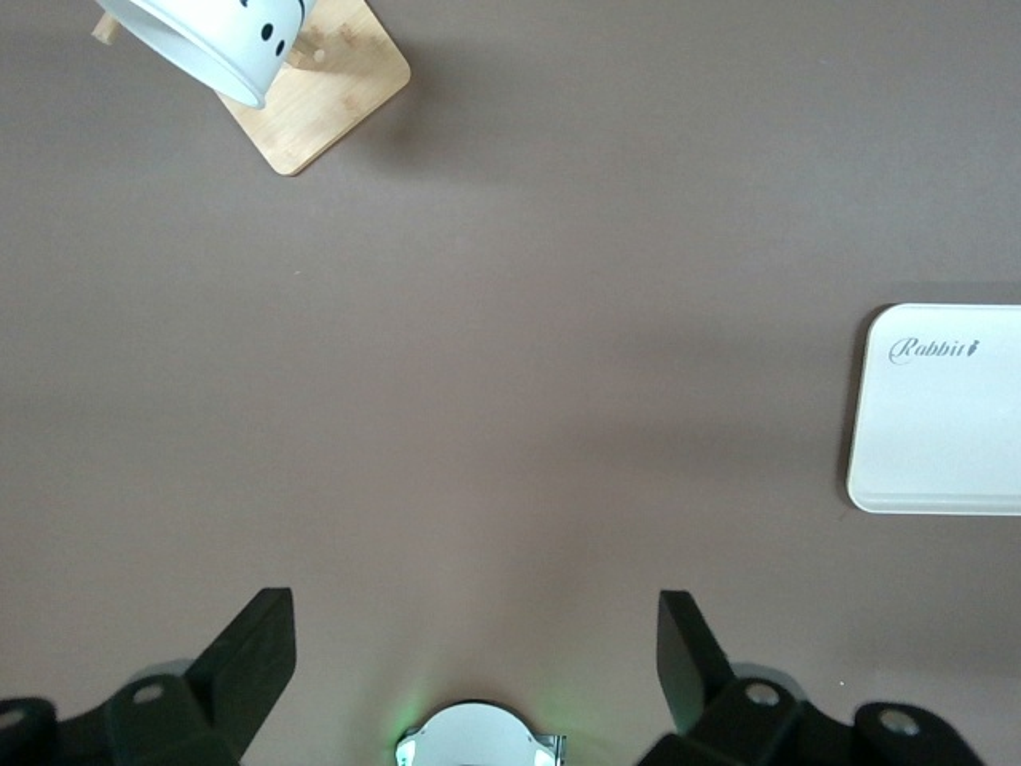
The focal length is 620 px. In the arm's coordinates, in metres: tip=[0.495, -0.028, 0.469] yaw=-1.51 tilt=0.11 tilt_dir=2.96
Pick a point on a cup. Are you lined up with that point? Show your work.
Cup: at (232, 43)
Going straight down, the gripper lands at: (517, 360)
Error right in the image: about -0.136 m
Error up in the image: about 0.209 m
Image right, in the arm's axes = (cos(yaw), sin(yaw)) = (cos(-1.51), sin(-1.51)) = (0.061, -0.998)
Image up, in the arm's axes = (-sin(yaw), cos(yaw)) = (0.998, 0.061)
Move = error right * image right + error up * image up = -0.136 * (0.061, -0.998) + 0.209 * (0.998, 0.061) = (0.200, 0.148) m
New position = tip + move = (0.495, -0.028) + (0.200, 0.148) = (0.695, 0.120) m
Distance to move = sqrt(0.200^2 + 0.148^2) = 0.249 m
Lined up (within 0.02 m)? 0.249 >= 0.02, so no
